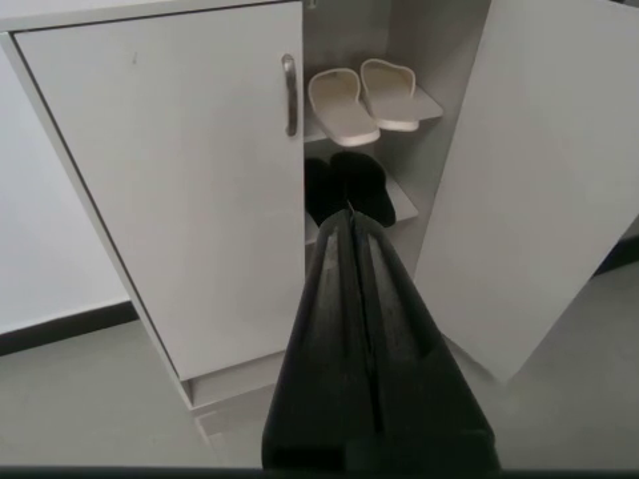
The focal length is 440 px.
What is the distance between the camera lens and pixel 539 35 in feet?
1.681

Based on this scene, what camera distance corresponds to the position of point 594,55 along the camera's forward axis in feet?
1.609

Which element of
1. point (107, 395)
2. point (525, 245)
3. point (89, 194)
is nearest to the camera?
point (89, 194)

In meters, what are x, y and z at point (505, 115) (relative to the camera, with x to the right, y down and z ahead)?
(0.253, -0.170, 0.601)

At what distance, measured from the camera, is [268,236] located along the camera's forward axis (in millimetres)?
613

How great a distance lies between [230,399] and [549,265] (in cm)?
67.4

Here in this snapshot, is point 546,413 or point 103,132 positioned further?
point 546,413

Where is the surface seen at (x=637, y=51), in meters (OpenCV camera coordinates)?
(0.337, -0.200, 0.466)

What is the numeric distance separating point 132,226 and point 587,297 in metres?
1.138

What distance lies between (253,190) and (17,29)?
278 mm

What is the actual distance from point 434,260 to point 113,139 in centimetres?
63.2

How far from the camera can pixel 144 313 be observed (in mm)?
618

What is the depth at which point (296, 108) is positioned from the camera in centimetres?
47.7

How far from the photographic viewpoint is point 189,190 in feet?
1.656

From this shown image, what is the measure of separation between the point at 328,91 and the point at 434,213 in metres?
0.310

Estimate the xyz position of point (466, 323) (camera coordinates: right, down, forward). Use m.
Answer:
(0.302, 0.174, 0.900)

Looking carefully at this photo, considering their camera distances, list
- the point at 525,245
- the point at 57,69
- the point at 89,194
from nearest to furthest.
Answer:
the point at 57,69 < the point at 89,194 < the point at 525,245

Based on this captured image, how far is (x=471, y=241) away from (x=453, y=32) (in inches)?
13.50

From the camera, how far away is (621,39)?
1.534ft

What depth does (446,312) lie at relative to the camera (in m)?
0.928

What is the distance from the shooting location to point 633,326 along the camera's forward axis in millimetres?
1113

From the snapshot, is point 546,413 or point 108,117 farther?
point 546,413

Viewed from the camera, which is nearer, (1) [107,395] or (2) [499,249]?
(2) [499,249]
